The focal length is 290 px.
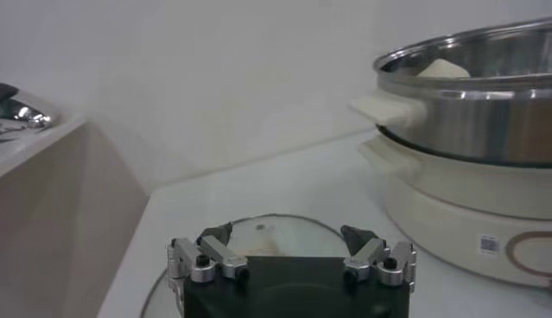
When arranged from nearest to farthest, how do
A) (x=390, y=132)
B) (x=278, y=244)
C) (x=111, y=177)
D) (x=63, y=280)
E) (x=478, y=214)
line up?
(x=478, y=214), (x=390, y=132), (x=278, y=244), (x=111, y=177), (x=63, y=280)

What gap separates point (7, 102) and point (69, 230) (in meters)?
0.338

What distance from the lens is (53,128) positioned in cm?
52.4

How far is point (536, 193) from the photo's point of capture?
23.3cm

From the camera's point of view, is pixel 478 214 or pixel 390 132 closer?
pixel 478 214

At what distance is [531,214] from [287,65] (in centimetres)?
48.6

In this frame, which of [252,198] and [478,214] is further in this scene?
[252,198]

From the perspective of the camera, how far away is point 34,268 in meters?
0.730

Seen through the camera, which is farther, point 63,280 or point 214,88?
point 63,280

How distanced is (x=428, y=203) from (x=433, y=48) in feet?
0.770

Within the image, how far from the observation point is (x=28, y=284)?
0.746 metres

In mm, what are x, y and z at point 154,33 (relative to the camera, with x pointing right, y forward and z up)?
(-237, 551, 244)

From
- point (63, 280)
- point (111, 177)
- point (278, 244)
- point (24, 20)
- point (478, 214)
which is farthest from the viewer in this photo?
point (63, 280)

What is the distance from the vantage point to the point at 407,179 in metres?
0.319

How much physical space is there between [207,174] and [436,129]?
0.522 meters

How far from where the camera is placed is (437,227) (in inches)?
12.39

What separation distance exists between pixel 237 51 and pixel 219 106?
0.123 m

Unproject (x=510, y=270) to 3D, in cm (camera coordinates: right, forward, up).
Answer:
(23.2, 27.6, -11.0)

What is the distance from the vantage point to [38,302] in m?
0.773

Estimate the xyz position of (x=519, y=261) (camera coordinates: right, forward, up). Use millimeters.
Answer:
(234, 269, -98)

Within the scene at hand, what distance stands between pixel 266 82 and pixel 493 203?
472mm

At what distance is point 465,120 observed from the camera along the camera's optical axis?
237 mm

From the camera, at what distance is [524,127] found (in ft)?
0.697
